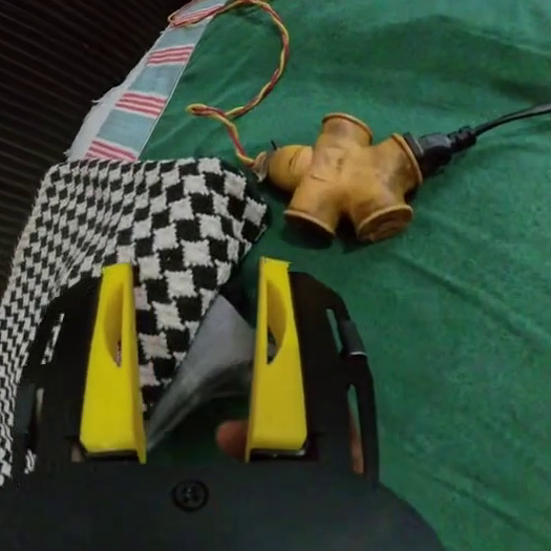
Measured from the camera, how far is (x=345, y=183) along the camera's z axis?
0.196m

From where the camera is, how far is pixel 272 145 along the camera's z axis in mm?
279

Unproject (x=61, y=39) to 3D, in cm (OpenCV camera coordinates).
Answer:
(-39.3, -48.6, 36.8)

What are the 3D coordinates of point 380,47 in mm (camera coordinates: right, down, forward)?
(129, -240, 263)

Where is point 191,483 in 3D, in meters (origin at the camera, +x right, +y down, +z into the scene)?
(-0.013, 0.039, 0.045)

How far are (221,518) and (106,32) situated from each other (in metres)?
0.765

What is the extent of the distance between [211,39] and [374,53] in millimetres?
282

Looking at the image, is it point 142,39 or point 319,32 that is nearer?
point 319,32

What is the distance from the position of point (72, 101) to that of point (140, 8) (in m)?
0.281

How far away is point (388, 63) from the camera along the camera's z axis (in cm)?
25.9

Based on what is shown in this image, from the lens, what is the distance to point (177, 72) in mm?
410

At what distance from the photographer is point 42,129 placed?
0.424 m

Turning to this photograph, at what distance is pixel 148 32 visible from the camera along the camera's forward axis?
0.502 m

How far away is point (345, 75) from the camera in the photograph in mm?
281

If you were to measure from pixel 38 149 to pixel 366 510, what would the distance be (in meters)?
0.695

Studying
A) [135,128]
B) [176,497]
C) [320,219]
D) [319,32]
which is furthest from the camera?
[135,128]

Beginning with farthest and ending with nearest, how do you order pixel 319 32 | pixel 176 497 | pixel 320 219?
pixel 319 32
pixel 320 219
pixel 176 497

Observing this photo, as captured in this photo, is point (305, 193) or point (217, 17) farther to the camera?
point (217, 17)

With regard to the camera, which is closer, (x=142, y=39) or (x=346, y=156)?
(x=346, y=156)

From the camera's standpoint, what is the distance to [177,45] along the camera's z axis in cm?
42.7

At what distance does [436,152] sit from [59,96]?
0.650m

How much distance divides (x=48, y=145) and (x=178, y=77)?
1.035 feet

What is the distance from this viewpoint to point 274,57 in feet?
1.063
